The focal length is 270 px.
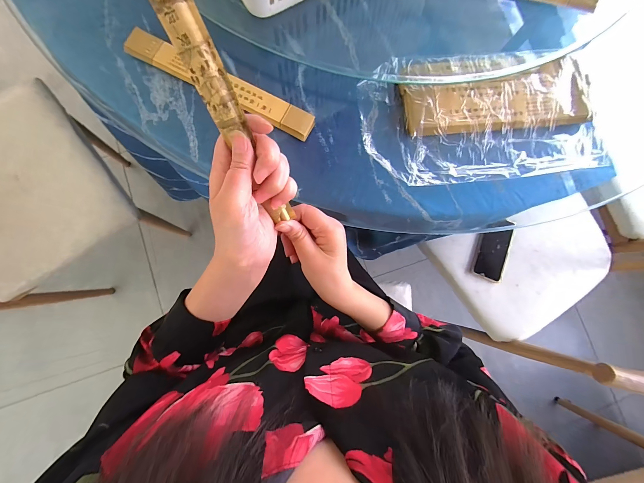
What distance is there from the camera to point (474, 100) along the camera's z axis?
1.211ft

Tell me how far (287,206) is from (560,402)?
131.3 centimetres

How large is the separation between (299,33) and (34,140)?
2.218 feet

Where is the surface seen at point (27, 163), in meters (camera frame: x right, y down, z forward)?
(-0.679, -0.180, 0.628)

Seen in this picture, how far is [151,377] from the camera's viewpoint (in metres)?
0.296

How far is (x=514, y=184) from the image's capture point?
37.9 cm

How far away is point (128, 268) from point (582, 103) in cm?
129.8

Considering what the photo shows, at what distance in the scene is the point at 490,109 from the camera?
36.9 centimetres

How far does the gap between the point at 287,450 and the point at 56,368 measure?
4.236 feet

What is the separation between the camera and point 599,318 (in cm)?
105.7

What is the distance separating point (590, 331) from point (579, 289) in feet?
2.015

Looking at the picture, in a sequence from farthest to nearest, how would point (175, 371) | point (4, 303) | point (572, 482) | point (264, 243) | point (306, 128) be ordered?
point (4, 303), point (306, 128), point (175, 371), point (264, 243), point (572, 482)

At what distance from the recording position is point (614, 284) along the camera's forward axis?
1015 millimetres

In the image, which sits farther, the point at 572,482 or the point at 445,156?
the point at 445,156

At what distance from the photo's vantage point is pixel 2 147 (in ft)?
2.004

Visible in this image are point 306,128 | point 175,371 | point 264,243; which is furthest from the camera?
point 306,128

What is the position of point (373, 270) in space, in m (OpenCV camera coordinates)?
(0.204, 0.115, 1.083)

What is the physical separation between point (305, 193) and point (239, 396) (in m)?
0.246

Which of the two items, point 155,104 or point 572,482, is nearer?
point 572,482

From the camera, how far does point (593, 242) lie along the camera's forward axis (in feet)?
2.252

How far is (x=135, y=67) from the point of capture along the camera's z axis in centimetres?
36.7

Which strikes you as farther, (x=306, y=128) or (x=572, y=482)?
(x=306, y=128)

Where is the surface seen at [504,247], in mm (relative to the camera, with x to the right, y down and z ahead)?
(448, 14, 672)
